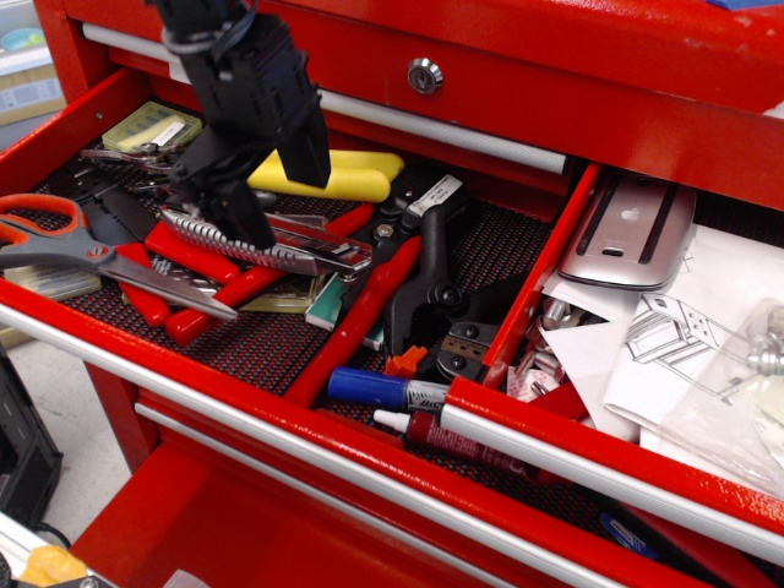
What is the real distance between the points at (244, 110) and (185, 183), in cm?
4.2
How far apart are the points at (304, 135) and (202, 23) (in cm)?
8.9
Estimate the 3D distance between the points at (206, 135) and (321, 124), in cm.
6.6
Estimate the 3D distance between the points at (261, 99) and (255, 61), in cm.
1.8
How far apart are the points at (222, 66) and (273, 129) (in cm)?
3.3
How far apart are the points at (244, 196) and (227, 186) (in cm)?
1.1
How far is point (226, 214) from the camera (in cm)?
35.5
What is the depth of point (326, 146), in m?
0.396
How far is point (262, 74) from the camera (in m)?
0.308
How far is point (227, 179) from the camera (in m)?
0.344
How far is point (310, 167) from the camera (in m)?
0.404
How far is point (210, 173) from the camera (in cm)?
34.3
